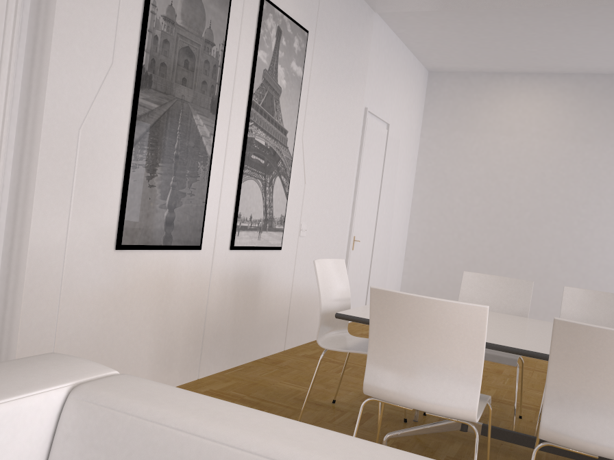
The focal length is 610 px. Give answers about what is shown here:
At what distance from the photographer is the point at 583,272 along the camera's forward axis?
8024mm

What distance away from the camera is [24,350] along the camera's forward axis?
2.73 m

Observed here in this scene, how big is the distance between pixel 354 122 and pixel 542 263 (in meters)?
3.78

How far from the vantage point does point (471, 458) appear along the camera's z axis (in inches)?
129

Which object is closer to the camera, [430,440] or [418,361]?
[418,361]

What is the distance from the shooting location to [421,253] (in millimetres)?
8917

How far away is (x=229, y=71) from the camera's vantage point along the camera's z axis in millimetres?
3945

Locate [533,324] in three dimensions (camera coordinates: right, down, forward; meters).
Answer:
(1.30, 0.54, 3.52)

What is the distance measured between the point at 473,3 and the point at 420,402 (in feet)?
14.4

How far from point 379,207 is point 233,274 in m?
3.59

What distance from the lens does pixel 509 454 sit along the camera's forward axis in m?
3.40

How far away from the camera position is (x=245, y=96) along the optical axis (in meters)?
4.16

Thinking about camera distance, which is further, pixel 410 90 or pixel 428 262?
pixel 428 262

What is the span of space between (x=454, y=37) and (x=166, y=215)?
5062mm

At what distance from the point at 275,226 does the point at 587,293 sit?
2262 millimetres

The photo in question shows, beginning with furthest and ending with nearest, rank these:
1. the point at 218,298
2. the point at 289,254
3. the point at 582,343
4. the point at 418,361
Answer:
1. the point at 289,254
2. the point at 218,298
3. the point at 418,361
4. the point at 582,343

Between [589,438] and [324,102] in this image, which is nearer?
[589,438]

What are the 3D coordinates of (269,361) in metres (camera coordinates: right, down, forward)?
(-0.30, 1.04, 4.81)

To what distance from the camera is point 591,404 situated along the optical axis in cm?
220

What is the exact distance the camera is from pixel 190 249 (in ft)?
12.4

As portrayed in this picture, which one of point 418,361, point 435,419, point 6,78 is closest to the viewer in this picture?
point 418,361

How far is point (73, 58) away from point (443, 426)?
2629 millimetres

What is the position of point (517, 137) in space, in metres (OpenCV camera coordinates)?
(2.90, -1.27, 8.41)
